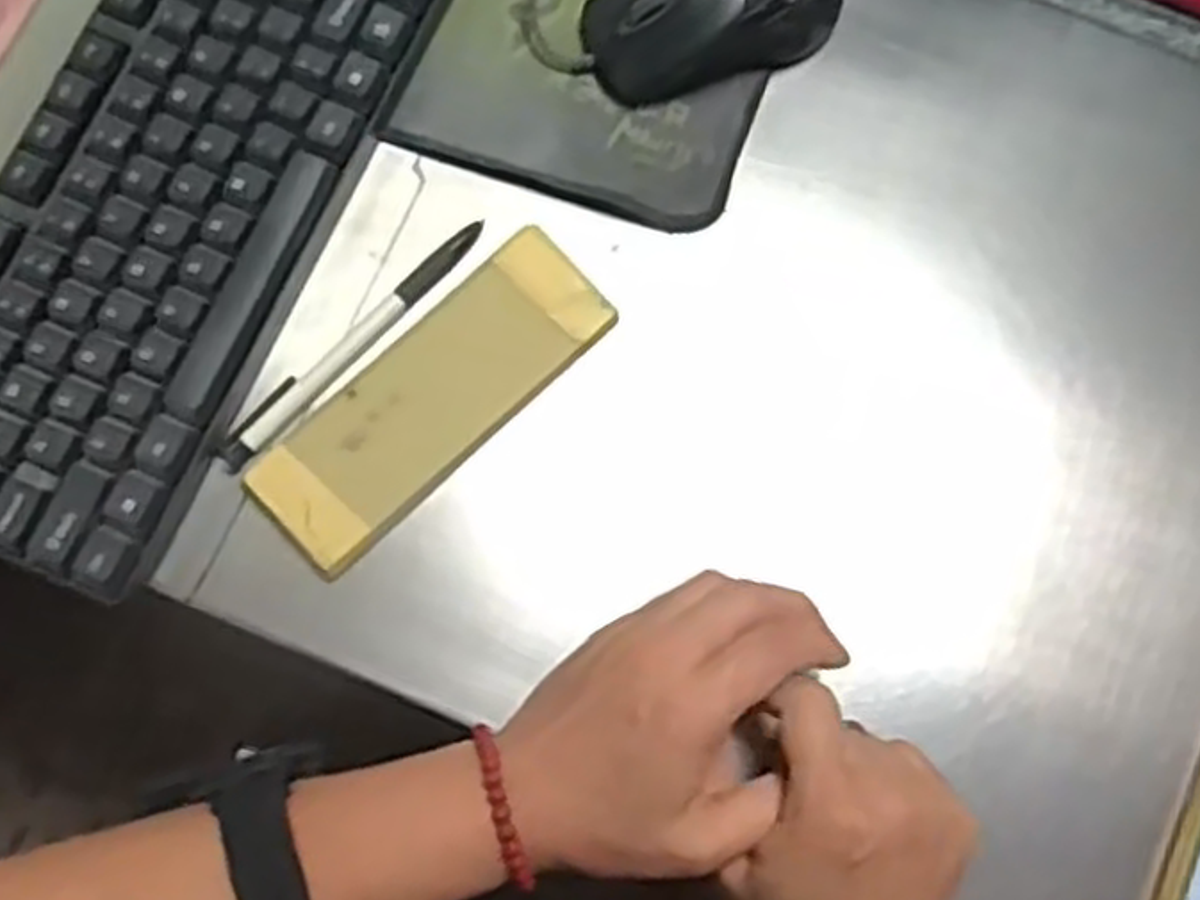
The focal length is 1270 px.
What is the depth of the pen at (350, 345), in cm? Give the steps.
Opposite edges: (223, 462), (481, 222)
True span across the line of sight ≈ 13.8 cm
Span in the image = √((481 - 223)² + (462 - 222)²) = 352 px
Depth = focal length · true span / span in the image = 1270 · 13.8 / 352 = 49.8 cm
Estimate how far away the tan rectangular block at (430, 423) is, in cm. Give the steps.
Opposite edges: (281, 532), (579, 272)
True span across the line of sight ≈ 15.2 cm
Span in the image = √((579 - 281)² + (532 - 272)²) = 395 px
Depth = focal length · true span / span in the image = 1270 · 15.2 / 395 = 48.9 cm
